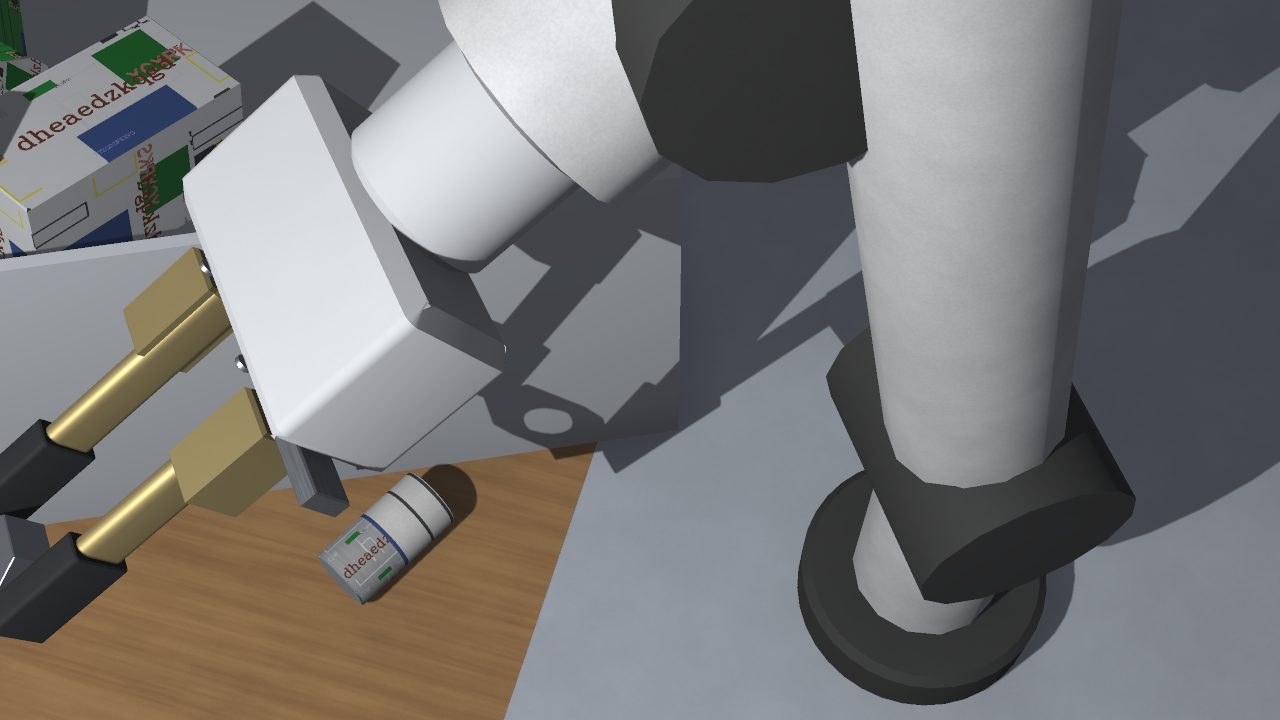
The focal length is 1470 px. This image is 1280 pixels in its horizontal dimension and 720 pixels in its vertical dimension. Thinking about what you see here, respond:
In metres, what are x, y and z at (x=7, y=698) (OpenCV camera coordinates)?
(-0.303, 0.162, 0.703)

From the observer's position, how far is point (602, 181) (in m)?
0.346

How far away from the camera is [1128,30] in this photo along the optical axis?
0.900 meters

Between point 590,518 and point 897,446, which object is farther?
point 590,518

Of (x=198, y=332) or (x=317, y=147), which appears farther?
(x=198, y=332)

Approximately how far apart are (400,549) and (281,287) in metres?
0.368

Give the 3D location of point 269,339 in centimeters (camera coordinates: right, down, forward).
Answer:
(-9.0, -0.5, 35.6)

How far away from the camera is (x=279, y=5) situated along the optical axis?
917 mm

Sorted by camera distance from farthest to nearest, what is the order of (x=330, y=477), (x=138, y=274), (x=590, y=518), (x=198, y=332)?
(x=590, y=518), (x=138, y=274), (x=198, y=332), (x=330, y=477)

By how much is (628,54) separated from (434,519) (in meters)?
0.435

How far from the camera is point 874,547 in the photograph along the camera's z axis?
640mm

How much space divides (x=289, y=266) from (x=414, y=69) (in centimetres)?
55.3

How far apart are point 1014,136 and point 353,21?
2.147ft

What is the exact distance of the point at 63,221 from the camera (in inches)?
26.28

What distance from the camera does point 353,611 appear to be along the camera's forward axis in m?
0.722

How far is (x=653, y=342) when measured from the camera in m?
0.686

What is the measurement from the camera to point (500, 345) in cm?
36.3
